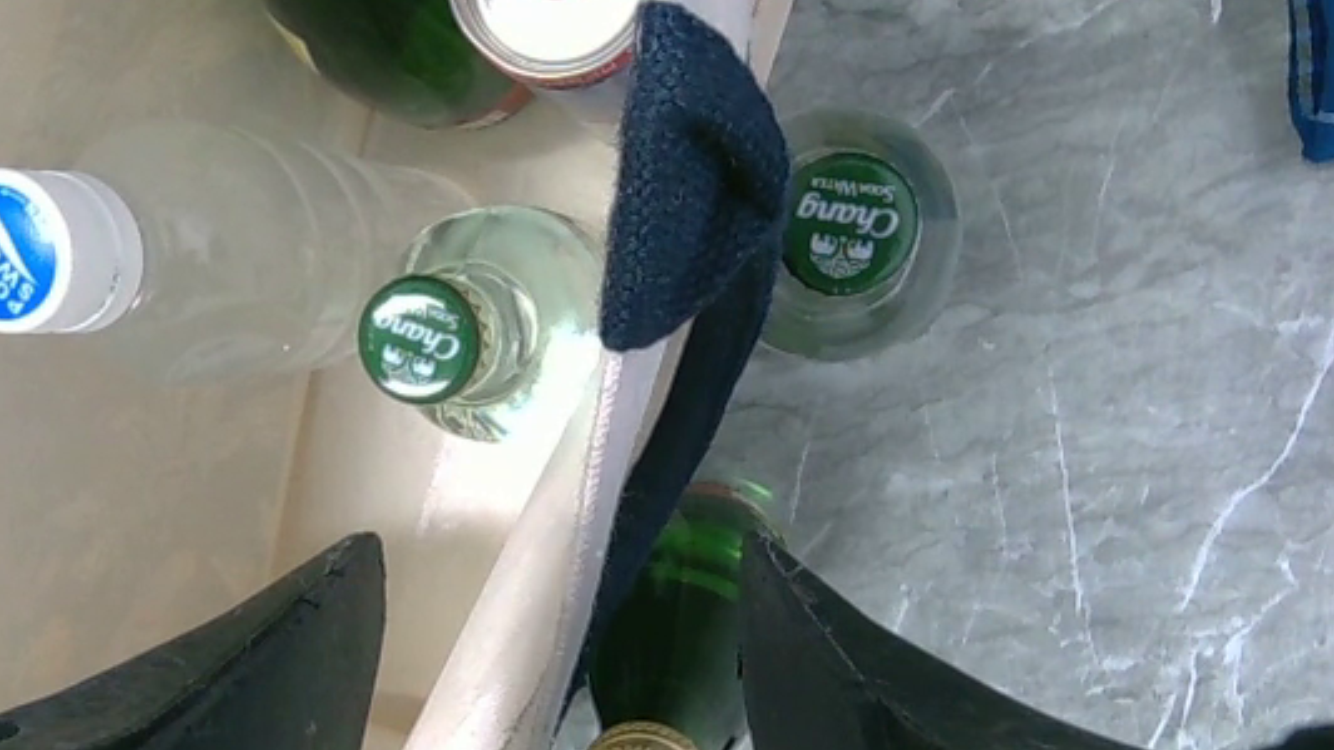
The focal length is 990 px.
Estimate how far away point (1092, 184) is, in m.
0.329
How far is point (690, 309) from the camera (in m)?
0.112
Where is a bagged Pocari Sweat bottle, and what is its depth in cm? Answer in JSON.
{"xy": [18, 249], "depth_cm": 17.6}
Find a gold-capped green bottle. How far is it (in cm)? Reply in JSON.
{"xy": [650, 696], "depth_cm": 22.9}
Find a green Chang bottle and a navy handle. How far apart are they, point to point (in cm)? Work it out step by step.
Green Chang bottle: at (427, 337), depth ~ 20.5 cm
Navy handle: at (688, 169), depth ~ 10.2 cm
Difference across the image ~ 4.4 cm
Depth difference = 20.5 - 10.2 = 10.3 cm
Distance = sqrt(difference across the image**2 + depth difference**2) = sqrt(4.4**2 + 10.3**2) = 11.2 cm
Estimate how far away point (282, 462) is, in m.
0.389
